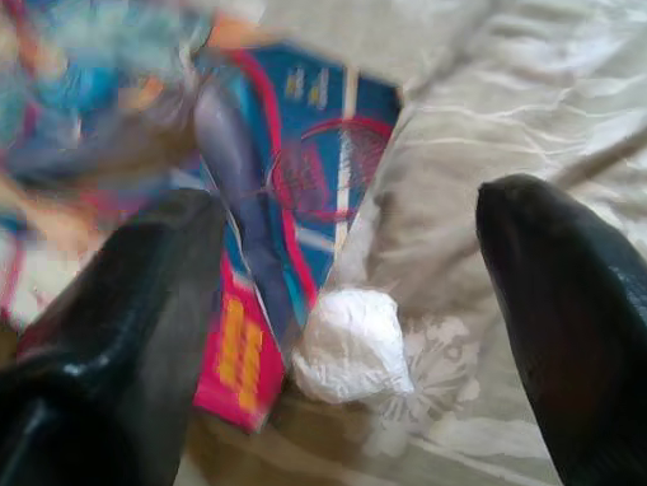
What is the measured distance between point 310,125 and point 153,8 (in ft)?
0.287

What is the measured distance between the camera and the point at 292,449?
0.643ft

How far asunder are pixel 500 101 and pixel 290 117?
0.355 ft

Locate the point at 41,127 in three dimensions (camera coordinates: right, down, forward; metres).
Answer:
(-0.111, -0.045, 0.204)

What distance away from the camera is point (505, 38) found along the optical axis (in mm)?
261

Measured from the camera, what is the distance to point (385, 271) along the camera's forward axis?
21.4 cm

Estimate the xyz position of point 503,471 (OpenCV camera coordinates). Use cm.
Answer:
(7.0, 8.9, 19.5)

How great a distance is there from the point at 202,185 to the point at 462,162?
11.7 cm

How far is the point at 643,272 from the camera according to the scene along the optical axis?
0.204 feet

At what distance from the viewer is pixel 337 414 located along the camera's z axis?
19.7cm

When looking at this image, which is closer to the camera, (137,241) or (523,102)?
(137,241)

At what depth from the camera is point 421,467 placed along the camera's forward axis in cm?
19.4

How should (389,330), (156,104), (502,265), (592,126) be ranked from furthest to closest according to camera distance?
1. (592,126)
2. (156,104)
3. (389,330)
4. (502,265)

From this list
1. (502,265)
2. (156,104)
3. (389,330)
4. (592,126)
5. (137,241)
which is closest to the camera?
(137,241)

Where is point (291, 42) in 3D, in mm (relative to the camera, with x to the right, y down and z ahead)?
(-14, -88, 225)

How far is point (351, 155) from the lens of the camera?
0.695ft

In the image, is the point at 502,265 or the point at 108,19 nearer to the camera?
the point at 502,265

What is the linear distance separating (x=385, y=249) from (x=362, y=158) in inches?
1.56

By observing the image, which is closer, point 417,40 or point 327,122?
point 327,122

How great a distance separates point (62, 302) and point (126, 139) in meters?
0.159

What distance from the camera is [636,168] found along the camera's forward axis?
0.244 meters

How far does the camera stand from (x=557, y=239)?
0.071 m

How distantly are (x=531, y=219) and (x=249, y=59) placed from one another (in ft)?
0.566
